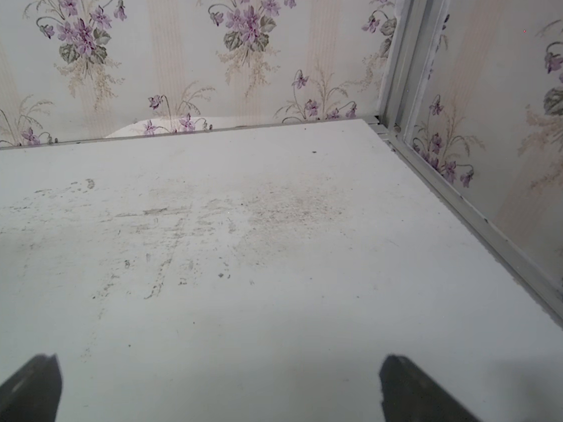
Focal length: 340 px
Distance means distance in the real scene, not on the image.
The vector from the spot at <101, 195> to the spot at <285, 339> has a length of 9.2in.
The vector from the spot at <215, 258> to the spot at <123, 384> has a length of 4.4in.
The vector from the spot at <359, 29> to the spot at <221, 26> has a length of 7.8in.
